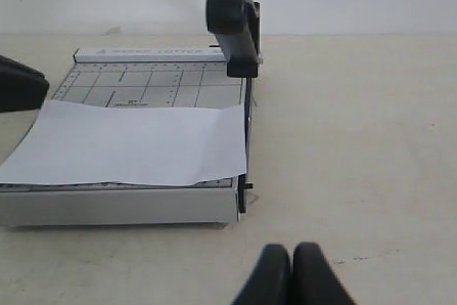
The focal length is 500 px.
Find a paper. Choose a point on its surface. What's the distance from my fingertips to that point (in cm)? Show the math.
Where the fingertips would meet: pixel (291, 281), depth ≈ 12.1 cm
Paper: pixel (77, 144), depth ≈ 40.4 cm
Forward = object depth − fingertip depth = 40.4 − 12.1 = 28.3 cm
Right of the fingertips ≈ -17.0 cm
Down from the fingertips ≈ -2.8 cm
Total distance = √(forward² + right² + down²) = √(28.3² + (-17.0)² + (-2.8)²) = 33.1 cm
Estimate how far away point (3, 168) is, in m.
0.378
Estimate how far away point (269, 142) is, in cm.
47.3
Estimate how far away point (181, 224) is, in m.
0.384
